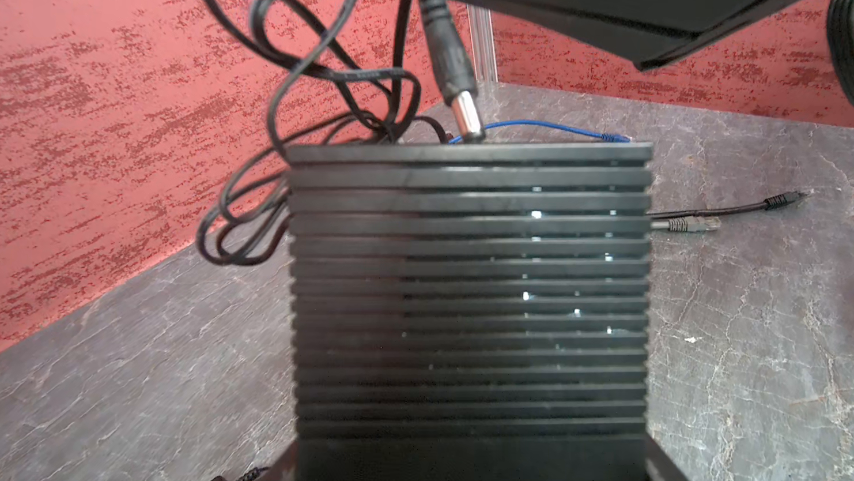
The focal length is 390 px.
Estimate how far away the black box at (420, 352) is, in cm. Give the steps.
Physical span: about 6.4 cm
Opposite edges: (294, 352), (647, 352)
Span in pixels = 647 - 294 = 353 px
Depth = focal length * physical span / span in pixels = 390 * 6.4 / 353 = 7.1 cm
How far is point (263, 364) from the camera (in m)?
0.325
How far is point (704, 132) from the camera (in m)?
0.507
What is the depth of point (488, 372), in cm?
7.0
